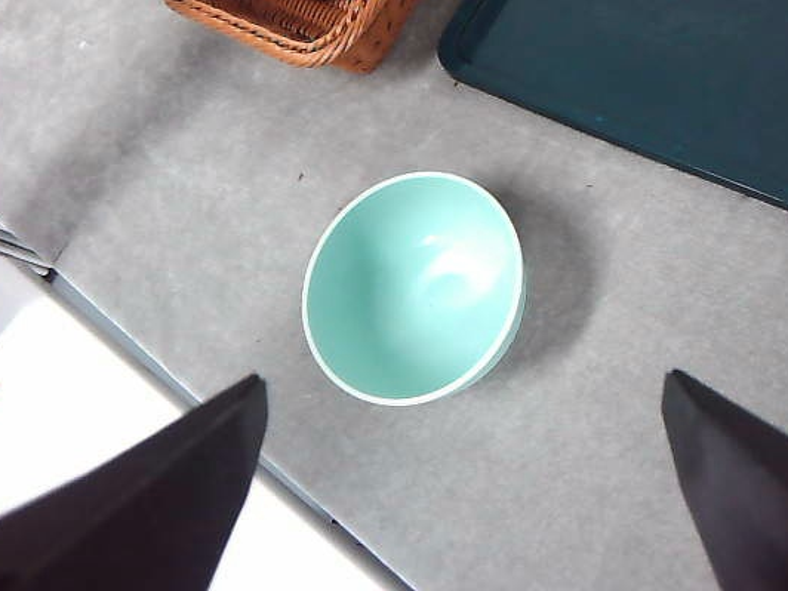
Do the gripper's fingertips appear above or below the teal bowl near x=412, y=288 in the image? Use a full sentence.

The gripper's fingertips appear below the teal bowl near x=412, y=288 in the image.

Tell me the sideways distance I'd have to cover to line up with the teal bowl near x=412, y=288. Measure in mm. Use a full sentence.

The arm's lateral step to align the jaws with the teal bowl near x=412, y=288 is 31 mm to the left.

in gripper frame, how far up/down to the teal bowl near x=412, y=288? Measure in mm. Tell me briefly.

It's 98 mm down in the gripper's frame.

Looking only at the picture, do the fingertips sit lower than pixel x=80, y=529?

No.

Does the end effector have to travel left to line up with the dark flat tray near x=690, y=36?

no

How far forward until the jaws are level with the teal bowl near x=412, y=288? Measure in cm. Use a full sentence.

The approach-axis offset between the TCP and the teal bowl near x=412, y=288 is 24.6 cm.

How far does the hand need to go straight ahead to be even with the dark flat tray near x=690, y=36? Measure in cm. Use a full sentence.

The dark flat tray near x=690, y=36 lies ahead of the gripper tips, along the gripper axis, by 29.0 cm.

